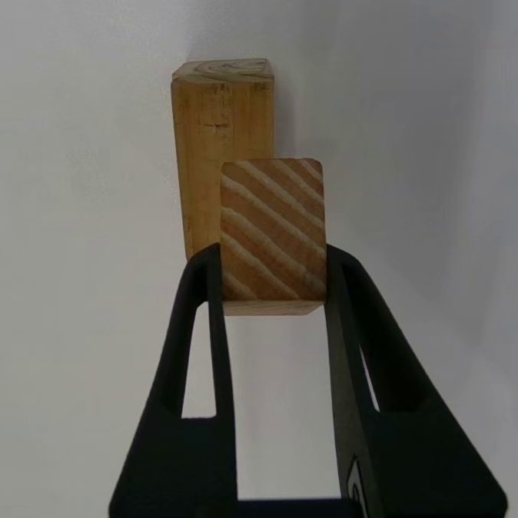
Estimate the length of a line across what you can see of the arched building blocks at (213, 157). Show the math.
Physical span ≈ 3.0 cm
Endpoints: (177, 161), (273, 153)
Apparent span = √((273 − 177)² + (161 − 153)²) = 96 px
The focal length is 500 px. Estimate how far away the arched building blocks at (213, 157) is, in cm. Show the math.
Depth = focal length × physical span ÷ apparent span = 500 × 3.0 ÷ 96 = 15.6 cm
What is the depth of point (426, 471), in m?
0.070
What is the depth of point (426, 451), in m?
0.073
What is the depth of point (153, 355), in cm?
25.2
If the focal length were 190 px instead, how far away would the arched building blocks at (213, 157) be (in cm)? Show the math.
Depth = focal length × physical span ÷ apparent span = 190 × 3.0 ÷ 96 = 5.9 cm
